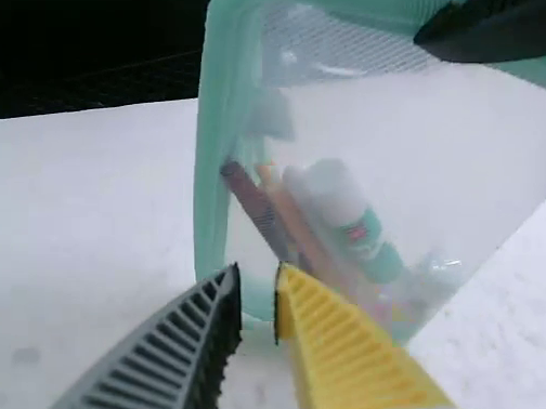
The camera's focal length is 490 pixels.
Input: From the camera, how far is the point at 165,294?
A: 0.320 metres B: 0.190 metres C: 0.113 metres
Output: A
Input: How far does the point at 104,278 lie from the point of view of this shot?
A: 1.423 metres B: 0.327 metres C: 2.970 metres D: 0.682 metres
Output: B
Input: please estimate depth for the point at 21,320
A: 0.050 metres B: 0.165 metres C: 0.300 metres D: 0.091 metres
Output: C
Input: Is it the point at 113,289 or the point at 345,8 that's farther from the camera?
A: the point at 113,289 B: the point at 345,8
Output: A
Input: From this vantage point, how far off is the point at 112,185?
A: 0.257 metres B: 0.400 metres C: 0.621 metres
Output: B
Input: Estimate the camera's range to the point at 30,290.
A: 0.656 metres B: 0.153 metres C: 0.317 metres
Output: C
